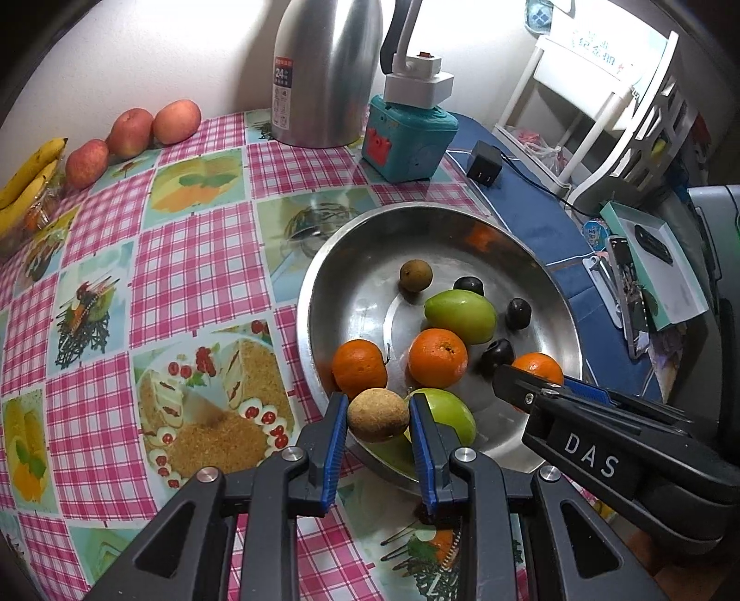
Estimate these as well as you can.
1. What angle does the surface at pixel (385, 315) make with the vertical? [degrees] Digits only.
87
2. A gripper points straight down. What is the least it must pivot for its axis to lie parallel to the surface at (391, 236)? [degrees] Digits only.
39
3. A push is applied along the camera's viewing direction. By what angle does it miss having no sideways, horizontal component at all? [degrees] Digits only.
32
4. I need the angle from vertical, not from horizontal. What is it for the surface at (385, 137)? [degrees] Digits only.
3
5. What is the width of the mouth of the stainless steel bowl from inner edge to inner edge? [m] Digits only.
0.21
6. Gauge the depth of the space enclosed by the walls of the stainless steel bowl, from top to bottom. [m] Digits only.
0.03
